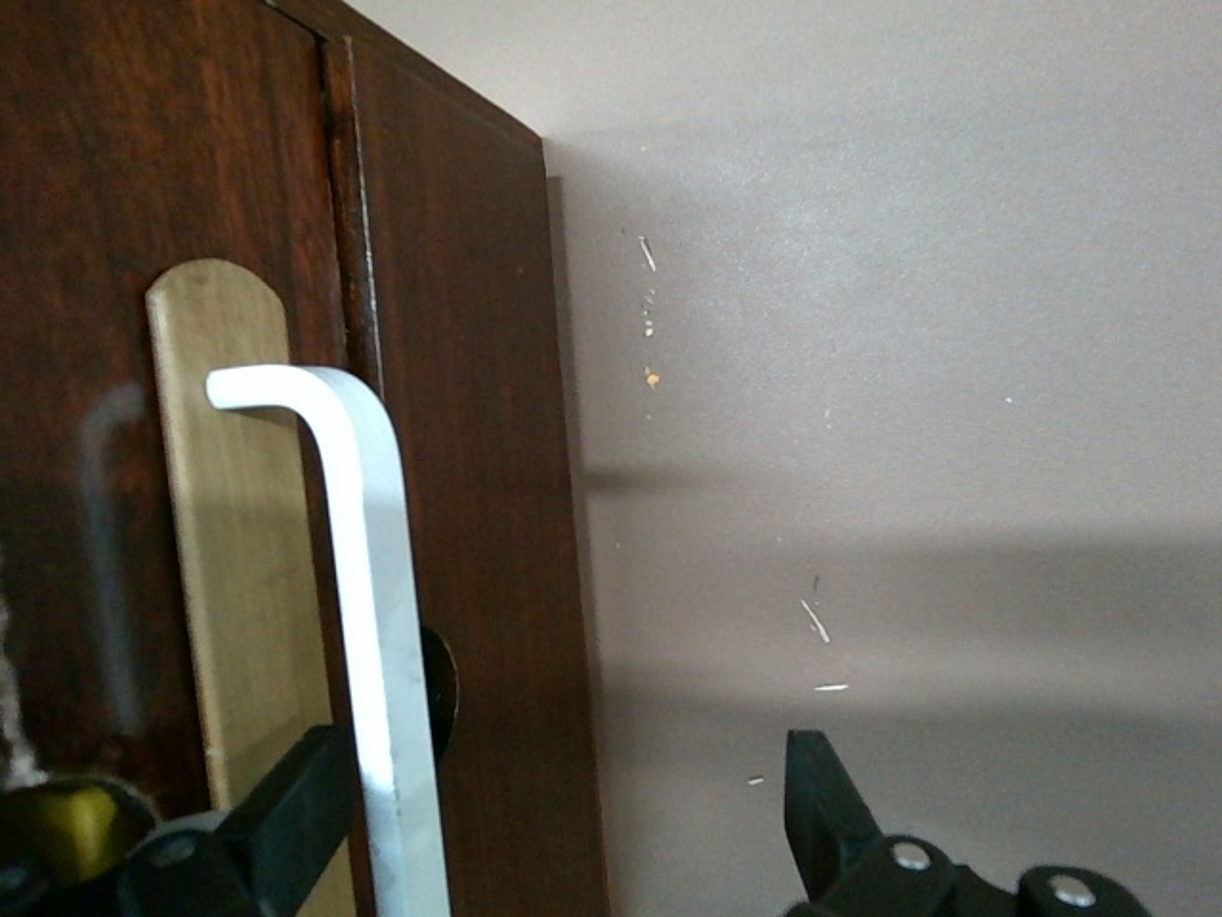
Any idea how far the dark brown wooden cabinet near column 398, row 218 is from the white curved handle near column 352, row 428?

7.9cm

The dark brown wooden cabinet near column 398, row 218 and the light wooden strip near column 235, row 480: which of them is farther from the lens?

The dark brown wooden cabinet

